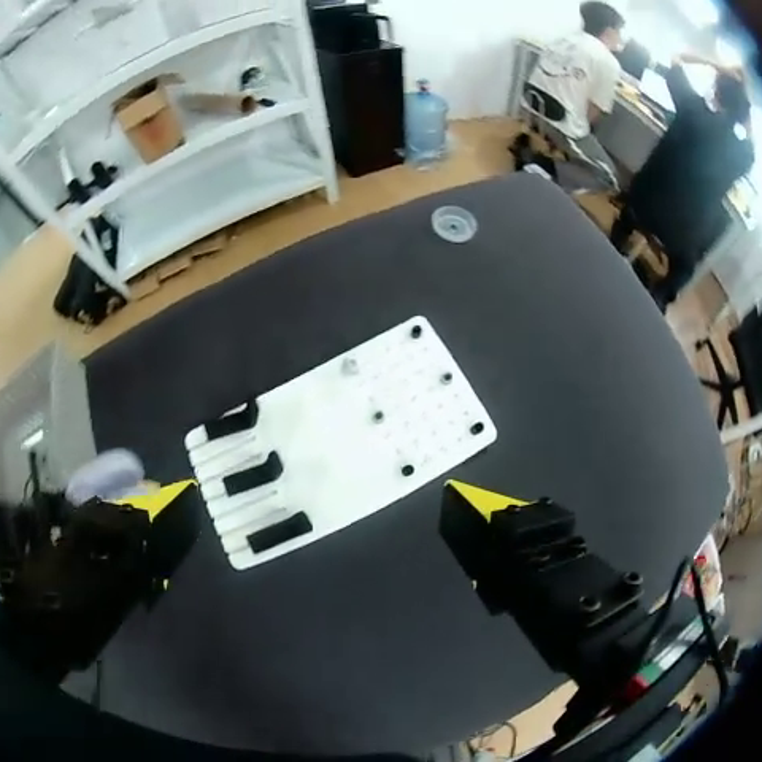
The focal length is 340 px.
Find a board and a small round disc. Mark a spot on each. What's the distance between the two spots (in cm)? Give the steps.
Board: pixel (335, 429), depth ≈ 32.9 cm
Small round disc: pixel (453, 221), depth ≈ 41.5 cm
Difference across the image ≈ 31.4 cm
Depth difference = 41.5 − 32.9 = 8.6 cm
Distance = √(difference across the image² + depth difference²) = √(31.4² + 8.6²) = 32.6 cm
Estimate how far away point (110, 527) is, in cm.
6.8
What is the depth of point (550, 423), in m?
0.30
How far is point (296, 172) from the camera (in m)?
1.39
